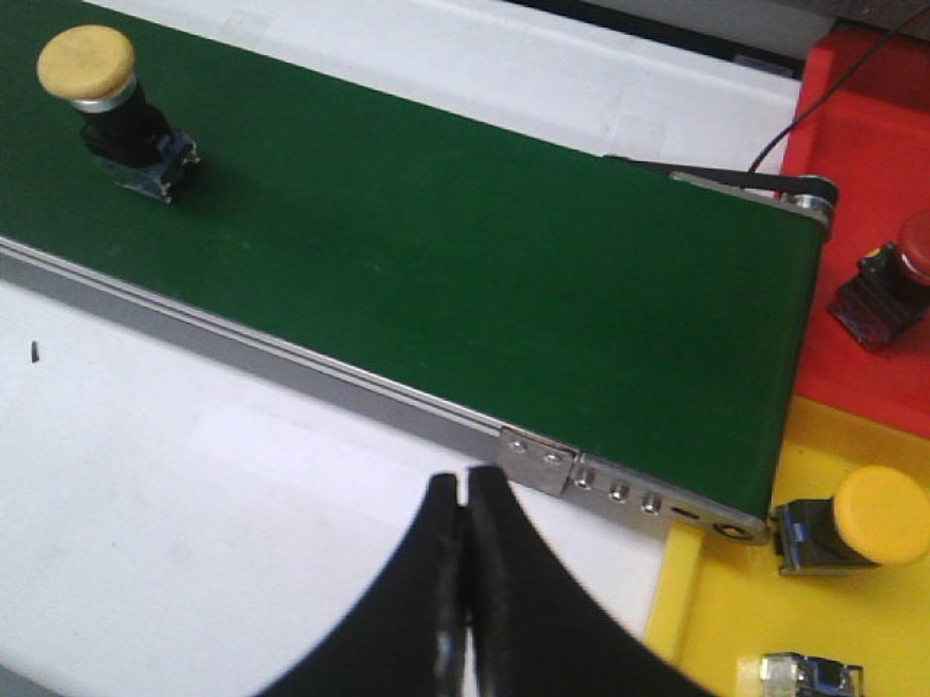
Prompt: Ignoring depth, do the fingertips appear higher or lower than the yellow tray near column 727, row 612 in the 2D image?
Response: The fingertips are higher in the 2D image.

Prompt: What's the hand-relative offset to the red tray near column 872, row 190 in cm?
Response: Go 24.3 cm right, 0.0 cm up and 32.7 cm forward.

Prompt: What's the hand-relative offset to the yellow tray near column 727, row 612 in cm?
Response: Go 11.9 cm right, 16.4 cm down and 16.2 cm forward.

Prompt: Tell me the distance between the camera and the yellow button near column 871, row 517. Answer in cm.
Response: 27.1 cm, roughly.

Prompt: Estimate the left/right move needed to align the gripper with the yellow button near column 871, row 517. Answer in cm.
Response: It's 15.2 cm right.

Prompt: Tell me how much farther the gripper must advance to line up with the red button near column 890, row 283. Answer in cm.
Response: Looks like 23.3 cm.

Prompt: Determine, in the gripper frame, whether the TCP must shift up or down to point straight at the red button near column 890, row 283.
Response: For pointing at the red button near column 890, row 283, the required vertical shift in the gripper's own frame is down.

